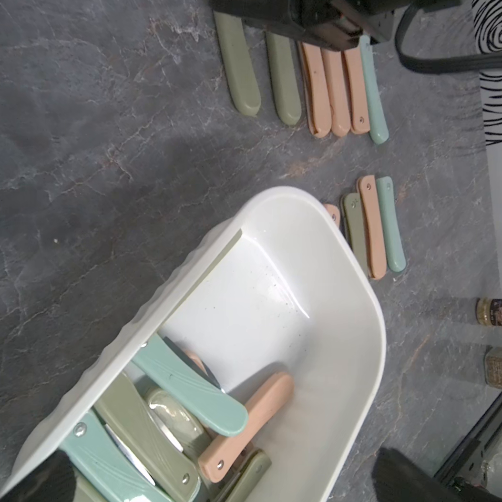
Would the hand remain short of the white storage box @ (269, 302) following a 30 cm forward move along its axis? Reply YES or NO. NO
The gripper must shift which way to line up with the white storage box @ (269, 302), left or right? It's right for the white storage box @ (269, 302).
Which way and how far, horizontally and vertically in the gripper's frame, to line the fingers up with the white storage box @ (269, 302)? Move the gripper 3.9 cm right and 4.4 cm down.
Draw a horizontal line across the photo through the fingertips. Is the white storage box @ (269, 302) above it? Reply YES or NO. YES.
